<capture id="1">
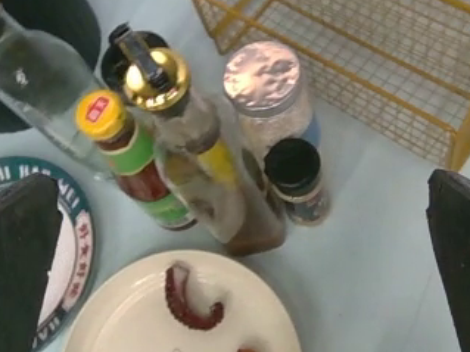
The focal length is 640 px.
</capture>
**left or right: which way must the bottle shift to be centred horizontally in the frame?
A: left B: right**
B: right

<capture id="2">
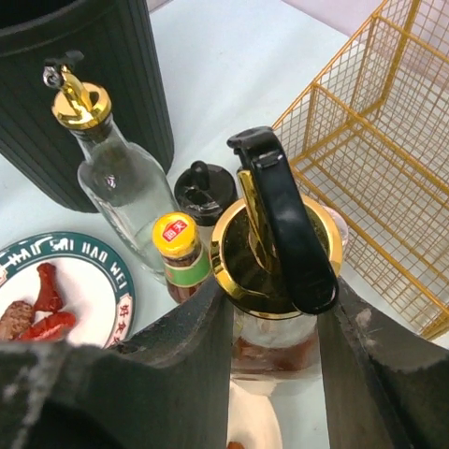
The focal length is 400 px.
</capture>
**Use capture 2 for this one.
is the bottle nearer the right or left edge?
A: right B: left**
B: left

